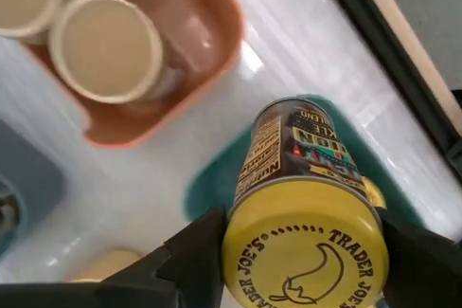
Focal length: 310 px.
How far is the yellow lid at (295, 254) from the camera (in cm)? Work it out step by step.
True span ~ 4.4 cm
Opposite edges: (222, 254), (387, 254)
Apparent span = 387 - 222 = 165 px
Depth = focal length * true span / apparent span = 310 * 4.4 / 165 = 8.3 cm
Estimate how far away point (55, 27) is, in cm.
17.1
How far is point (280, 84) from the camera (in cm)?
30.3
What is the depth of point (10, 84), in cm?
27.5
